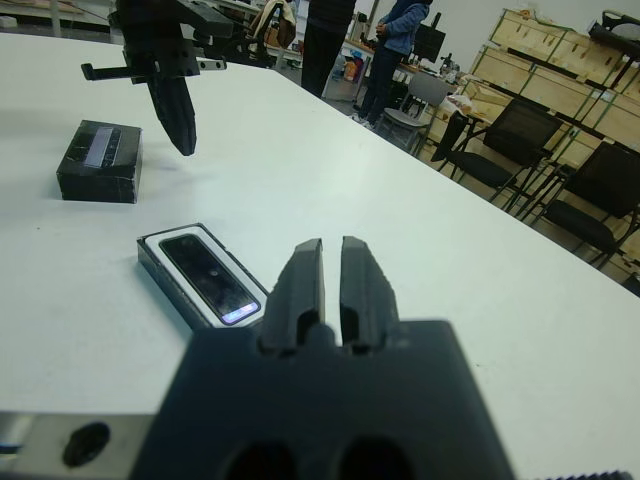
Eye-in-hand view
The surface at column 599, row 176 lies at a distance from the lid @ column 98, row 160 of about 8.9 feet.
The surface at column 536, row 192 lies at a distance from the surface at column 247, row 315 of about 8.7 feet.
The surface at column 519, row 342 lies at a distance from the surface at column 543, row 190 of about 8.4 feet.
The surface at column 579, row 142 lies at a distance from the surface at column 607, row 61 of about 1.9 feet.
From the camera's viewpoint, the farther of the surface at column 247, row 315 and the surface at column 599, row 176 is the surface at column 599, row 176.
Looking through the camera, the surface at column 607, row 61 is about 6.6 feet away.
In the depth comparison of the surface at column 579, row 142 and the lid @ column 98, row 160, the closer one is the lid @ column 98, row 160.
